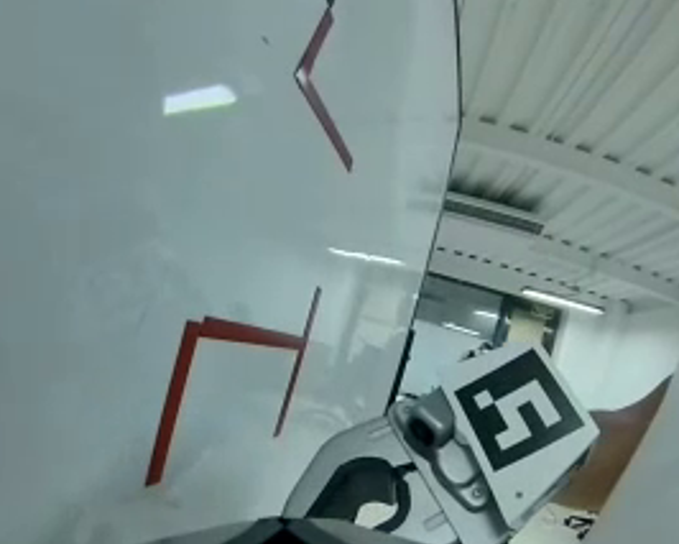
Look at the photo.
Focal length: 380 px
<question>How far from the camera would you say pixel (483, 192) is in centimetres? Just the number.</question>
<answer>360.2</answer>
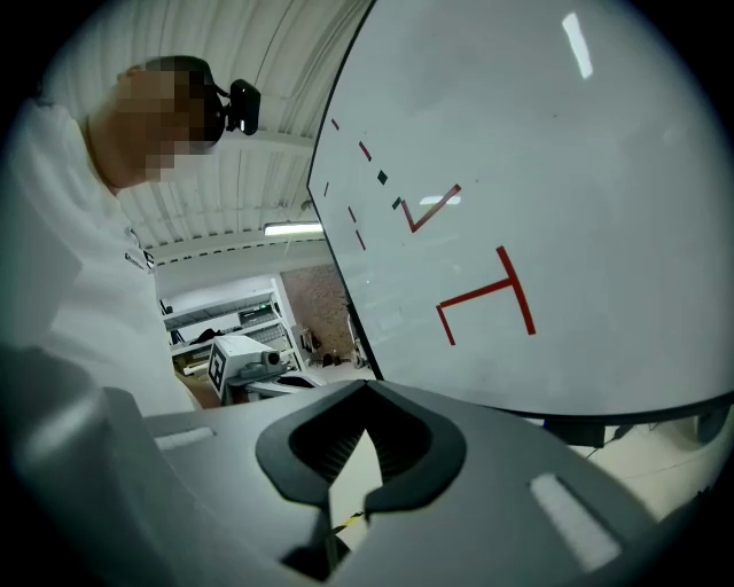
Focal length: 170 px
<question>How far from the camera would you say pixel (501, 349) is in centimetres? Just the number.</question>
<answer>21.6</answer>
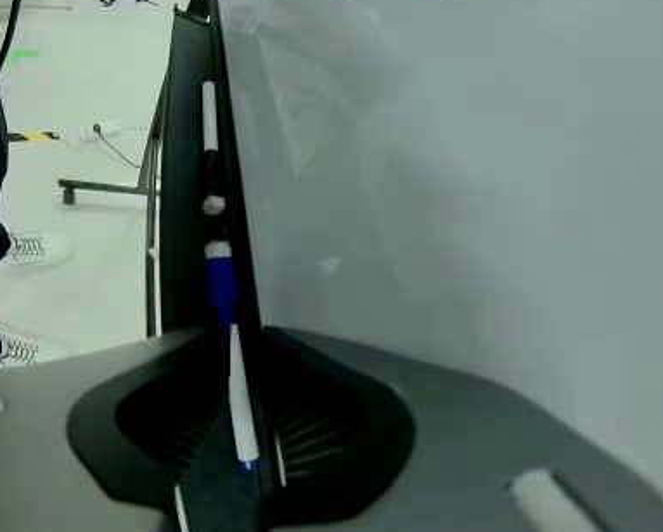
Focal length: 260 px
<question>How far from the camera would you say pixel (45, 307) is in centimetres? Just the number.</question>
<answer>52.3</answer>
